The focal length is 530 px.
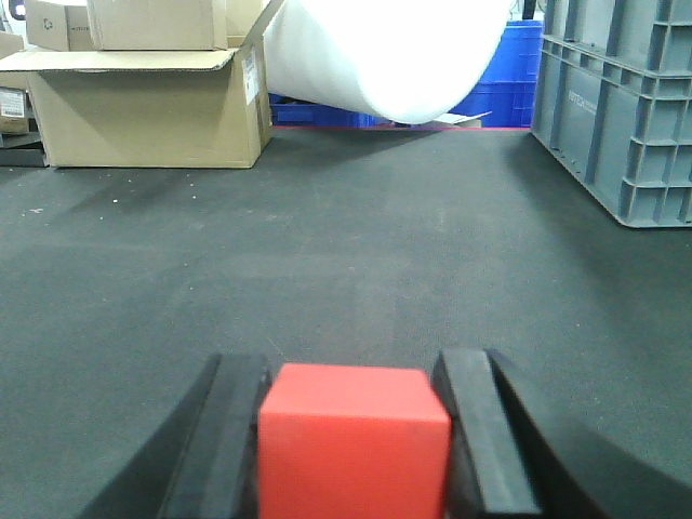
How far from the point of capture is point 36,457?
0.460m

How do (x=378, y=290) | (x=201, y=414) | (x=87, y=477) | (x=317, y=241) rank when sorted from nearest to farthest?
(x=201, y=414), (x=87, y=477), (x=378, y=290), (x=317, y=241)

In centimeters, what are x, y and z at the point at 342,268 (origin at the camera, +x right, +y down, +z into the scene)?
(-0.7, 3.6, 73.6)

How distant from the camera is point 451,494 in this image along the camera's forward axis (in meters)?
0.085

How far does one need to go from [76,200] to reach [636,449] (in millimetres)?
970

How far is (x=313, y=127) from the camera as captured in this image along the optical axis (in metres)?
1.421

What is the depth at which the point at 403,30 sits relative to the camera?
3.708 ft

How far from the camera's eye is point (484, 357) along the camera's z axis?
0.334 feet

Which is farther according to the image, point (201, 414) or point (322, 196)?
point (322, 196)

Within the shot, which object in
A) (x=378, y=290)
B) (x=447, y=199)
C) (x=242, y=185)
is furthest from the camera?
(x=242, y=185)

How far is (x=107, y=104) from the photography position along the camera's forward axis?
109.9 cm

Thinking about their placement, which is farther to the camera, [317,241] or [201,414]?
[317,241]

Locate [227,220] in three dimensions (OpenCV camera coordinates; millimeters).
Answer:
(-201, -38, 902)

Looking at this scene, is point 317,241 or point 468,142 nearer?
point 317,241

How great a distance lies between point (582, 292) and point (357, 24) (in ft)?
2.338

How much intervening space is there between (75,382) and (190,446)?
1.789 feet

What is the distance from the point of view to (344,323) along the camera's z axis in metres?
0.619

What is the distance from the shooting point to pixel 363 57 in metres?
1.093

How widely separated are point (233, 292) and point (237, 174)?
470 mm

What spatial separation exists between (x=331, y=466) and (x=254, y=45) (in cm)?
117.5

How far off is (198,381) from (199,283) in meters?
0.644

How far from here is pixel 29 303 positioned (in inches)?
27.09

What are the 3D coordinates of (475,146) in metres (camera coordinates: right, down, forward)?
(0.286, -0.214, 1.197)
